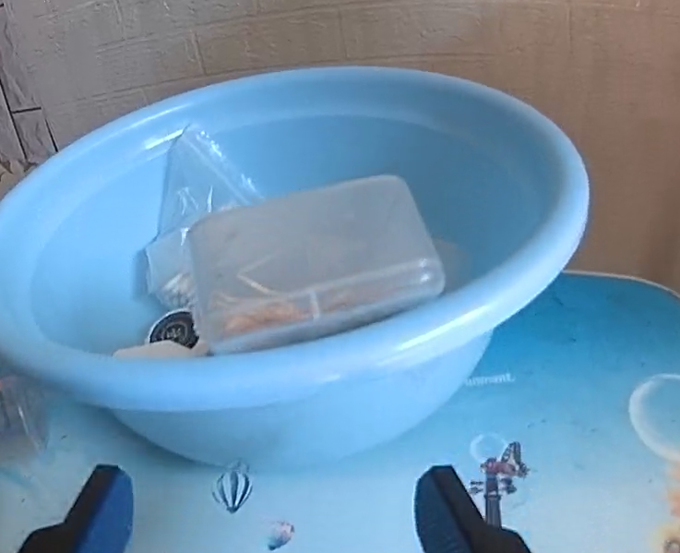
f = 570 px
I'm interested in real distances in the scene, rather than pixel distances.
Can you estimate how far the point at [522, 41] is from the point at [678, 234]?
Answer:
About 38.1 centimeters
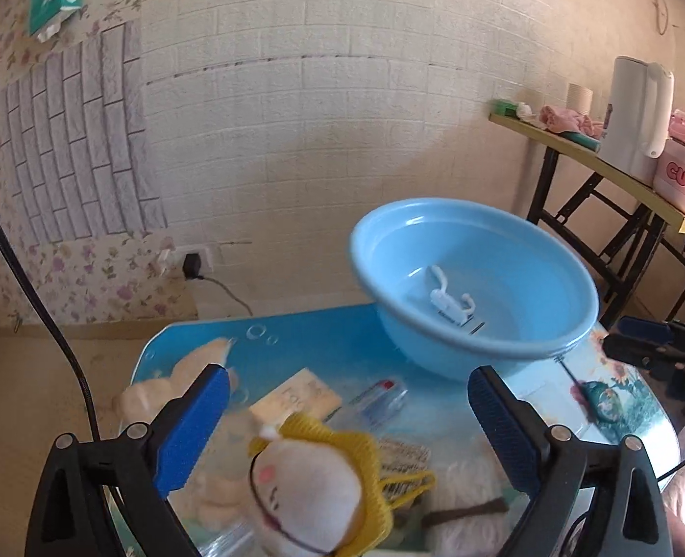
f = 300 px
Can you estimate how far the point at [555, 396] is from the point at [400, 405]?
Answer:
About 17.2 centimeters
